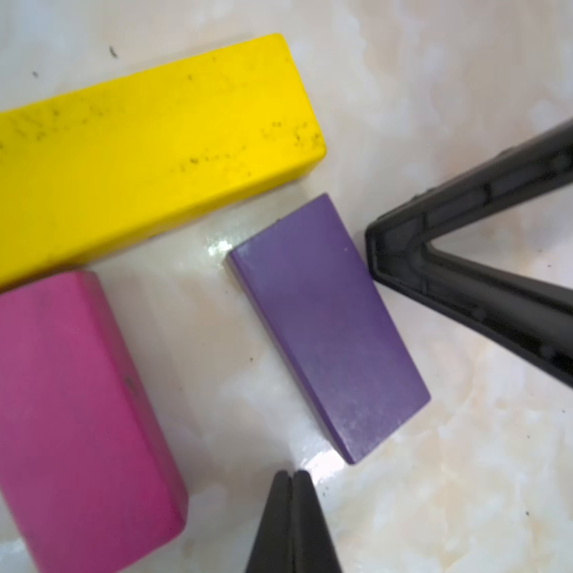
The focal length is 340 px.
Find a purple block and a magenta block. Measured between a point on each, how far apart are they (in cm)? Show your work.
Purple block: pixel (300, 270), depth ≈ 8.1 cm
Magenta block: pixel (31, 353), depth ≈ 6.9 cm
Gap in the image plane ≈ 5.6 cm
Depth gap = 8.1 - 6.9 = 1.2 cm
Straight-line distance = √(gap in the image plane² + depth gap²) = √(5.6² + 1.2²) = 5.7 cm
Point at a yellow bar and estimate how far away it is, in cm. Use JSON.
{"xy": [1, 198], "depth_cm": 6.6}
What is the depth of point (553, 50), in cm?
12.3
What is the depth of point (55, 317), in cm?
7.0
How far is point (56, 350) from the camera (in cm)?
7.0
